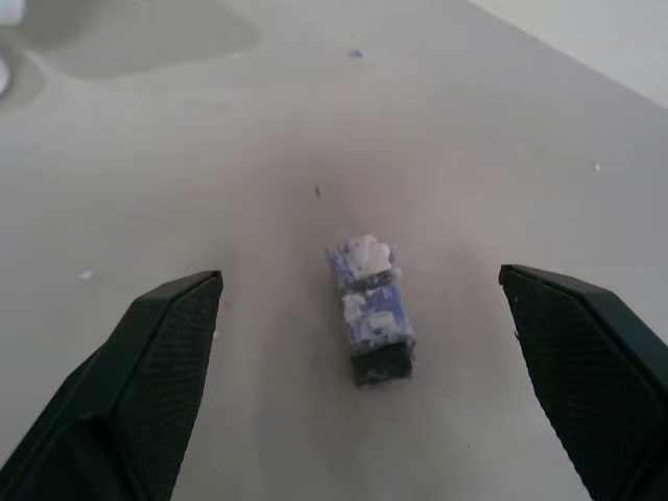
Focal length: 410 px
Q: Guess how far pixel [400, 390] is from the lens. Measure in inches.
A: 4.3
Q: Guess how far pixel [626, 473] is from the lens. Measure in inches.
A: 2.4
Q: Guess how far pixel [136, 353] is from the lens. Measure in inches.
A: 2.4
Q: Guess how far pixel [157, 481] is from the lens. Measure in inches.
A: 2.6
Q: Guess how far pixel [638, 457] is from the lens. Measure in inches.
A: 2.3
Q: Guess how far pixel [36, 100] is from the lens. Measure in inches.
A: 6.4
